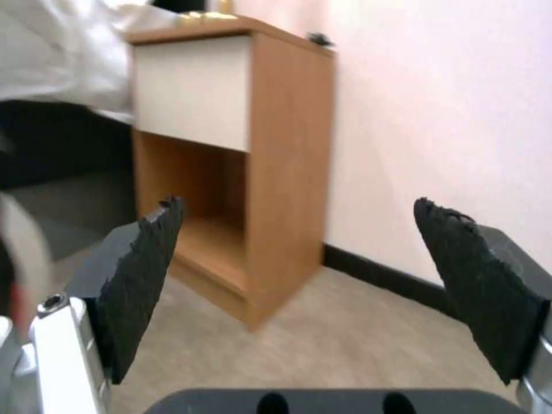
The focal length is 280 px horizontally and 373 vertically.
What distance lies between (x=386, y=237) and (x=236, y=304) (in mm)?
398

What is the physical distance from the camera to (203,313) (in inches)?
24.21

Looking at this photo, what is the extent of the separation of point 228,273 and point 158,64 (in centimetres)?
36.9

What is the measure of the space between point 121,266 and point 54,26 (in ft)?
2.08

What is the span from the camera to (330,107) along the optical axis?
2.349 feet

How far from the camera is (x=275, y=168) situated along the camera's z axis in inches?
22.07

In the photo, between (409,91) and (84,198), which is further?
(84,198)

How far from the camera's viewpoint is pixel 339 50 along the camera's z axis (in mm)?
700

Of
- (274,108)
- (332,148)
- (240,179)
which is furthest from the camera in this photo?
(240,179)

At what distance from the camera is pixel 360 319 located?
622 millimetres

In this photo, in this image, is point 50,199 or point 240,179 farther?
point 240,179

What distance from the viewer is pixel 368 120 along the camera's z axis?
2.263ft

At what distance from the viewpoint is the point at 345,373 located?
19.55 inches

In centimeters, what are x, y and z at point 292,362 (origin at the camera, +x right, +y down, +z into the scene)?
(2.9, 21.3, 51.3)

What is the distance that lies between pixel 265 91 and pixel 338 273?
0.45m

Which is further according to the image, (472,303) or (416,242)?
(416,242)

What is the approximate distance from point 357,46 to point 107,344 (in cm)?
72.0

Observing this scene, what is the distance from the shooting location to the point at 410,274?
697 mm

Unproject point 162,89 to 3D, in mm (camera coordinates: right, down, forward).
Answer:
(-247, -192, 602)

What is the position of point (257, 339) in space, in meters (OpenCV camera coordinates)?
(-0.038, 0.197, 0.556)

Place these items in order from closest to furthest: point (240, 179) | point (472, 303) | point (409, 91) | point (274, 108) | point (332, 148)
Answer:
point (472, 303), point (274, 108), point (409, 91), point (332, 148), point (240, 179)

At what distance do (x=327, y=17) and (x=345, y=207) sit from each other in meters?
0.37

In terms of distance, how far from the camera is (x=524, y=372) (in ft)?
0.24
